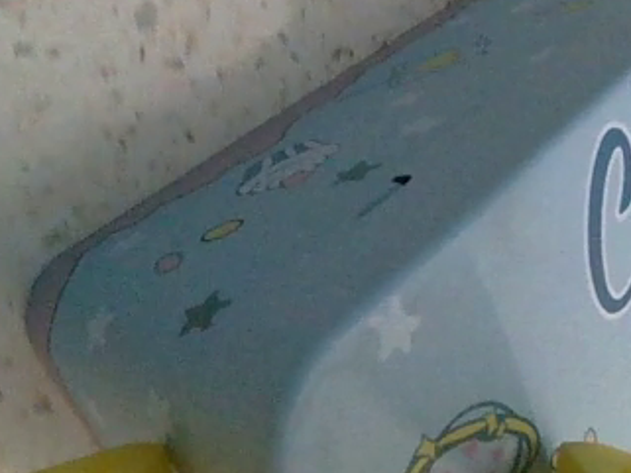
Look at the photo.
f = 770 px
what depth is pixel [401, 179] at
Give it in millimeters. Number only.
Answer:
96
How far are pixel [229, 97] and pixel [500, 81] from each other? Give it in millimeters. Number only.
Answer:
55
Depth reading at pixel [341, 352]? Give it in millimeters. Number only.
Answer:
70
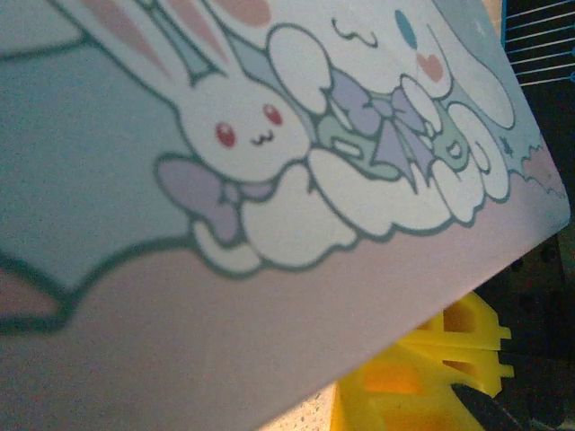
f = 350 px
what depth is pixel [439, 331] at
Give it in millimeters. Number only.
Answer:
100
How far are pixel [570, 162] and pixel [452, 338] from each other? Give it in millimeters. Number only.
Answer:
615
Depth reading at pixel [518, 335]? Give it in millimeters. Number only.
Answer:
111
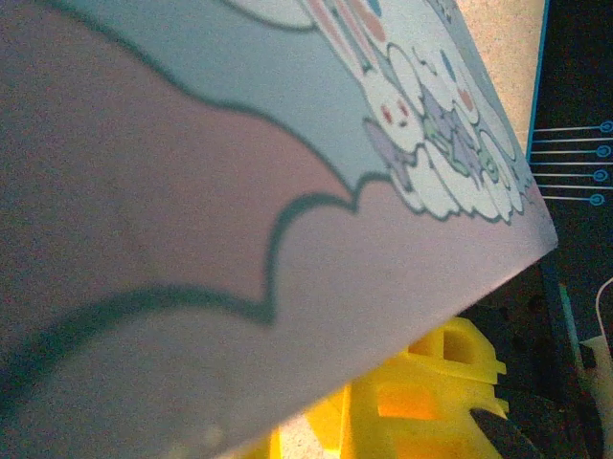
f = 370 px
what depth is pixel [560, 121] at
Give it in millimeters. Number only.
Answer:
598
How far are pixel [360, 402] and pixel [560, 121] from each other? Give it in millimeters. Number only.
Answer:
699
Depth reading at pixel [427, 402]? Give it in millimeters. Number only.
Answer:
68
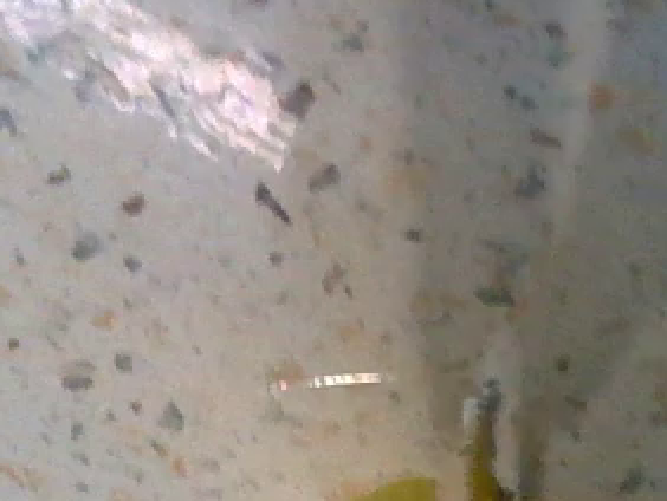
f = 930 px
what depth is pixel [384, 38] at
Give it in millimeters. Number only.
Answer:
69
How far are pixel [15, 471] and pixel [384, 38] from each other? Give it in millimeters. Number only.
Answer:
65
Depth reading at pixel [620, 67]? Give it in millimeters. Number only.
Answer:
67
